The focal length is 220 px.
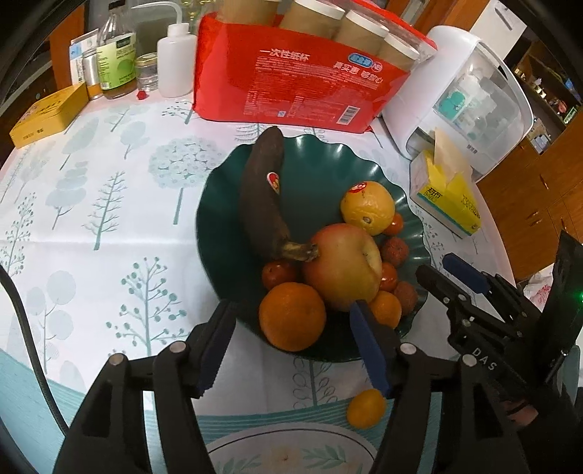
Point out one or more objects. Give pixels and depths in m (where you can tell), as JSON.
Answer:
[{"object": "small orange", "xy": [365, 408], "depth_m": 0.135}, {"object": "apple", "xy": [343, 266], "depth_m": 0.141}, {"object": "tabletop", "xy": [91, 219]}]

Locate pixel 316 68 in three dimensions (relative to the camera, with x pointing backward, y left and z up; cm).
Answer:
(-19.7, -3.0, 20.7)

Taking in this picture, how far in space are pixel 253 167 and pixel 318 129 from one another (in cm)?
18.0

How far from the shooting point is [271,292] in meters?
0.142

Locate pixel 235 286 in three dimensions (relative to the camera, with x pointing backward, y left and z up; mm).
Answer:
(-158, 40, -28)

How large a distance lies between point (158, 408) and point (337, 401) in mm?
163

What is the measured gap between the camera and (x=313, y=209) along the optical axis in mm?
228

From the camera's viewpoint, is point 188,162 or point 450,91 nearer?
point 188,162

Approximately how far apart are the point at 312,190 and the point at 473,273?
0.627ft

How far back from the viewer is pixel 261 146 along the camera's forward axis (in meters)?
0.199

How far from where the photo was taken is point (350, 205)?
20.1cm

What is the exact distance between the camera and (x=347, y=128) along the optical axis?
318mm

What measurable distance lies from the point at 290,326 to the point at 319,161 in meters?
0.198

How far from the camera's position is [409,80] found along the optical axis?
0.875 feet

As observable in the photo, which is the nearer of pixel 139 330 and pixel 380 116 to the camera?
pixel 139 330

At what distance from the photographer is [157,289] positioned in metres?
0.157

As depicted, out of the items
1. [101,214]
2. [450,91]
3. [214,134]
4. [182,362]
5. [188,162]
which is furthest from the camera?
[450,91]

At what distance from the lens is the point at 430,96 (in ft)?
0.765
